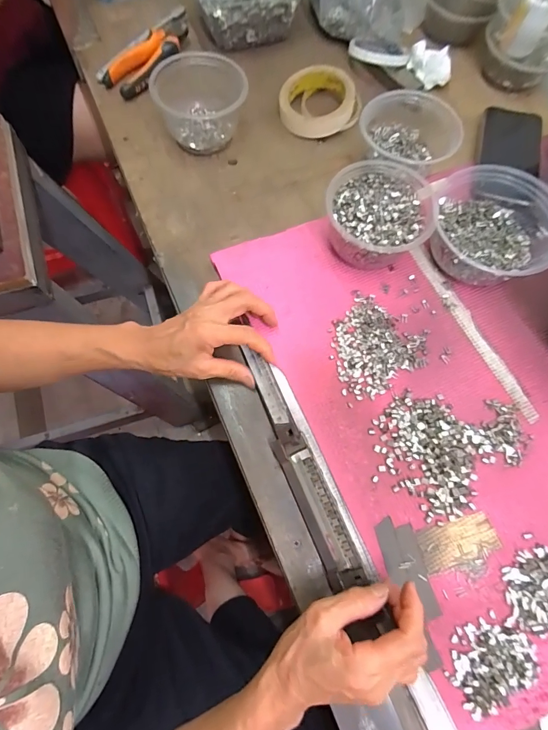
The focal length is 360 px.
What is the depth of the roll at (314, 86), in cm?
49.6
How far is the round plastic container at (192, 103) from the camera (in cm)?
46.8
